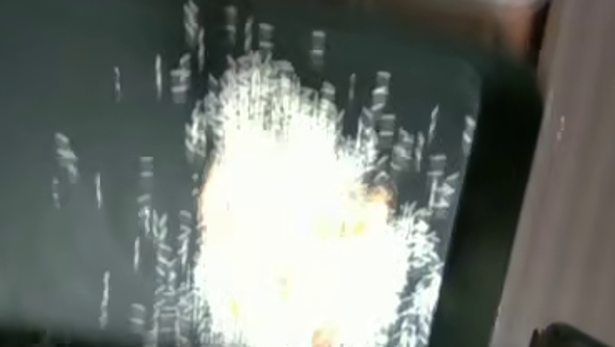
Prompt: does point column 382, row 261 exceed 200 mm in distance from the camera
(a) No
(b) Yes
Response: (b)

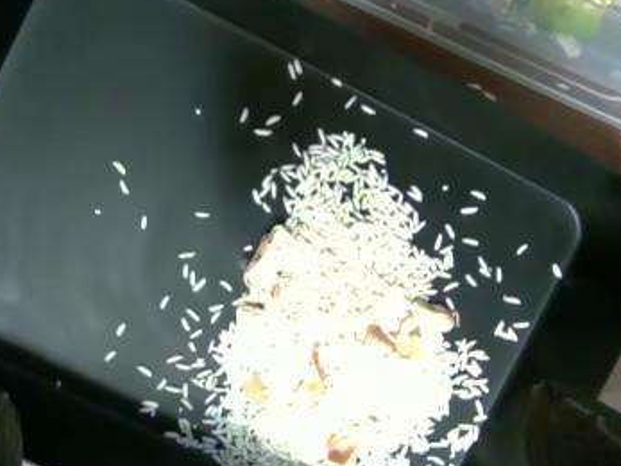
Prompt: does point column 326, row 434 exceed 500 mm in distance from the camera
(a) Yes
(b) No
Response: (b)

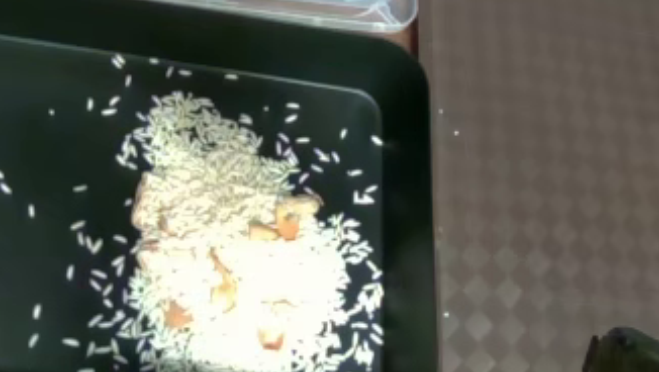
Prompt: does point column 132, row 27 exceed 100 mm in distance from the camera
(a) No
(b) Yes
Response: (b)

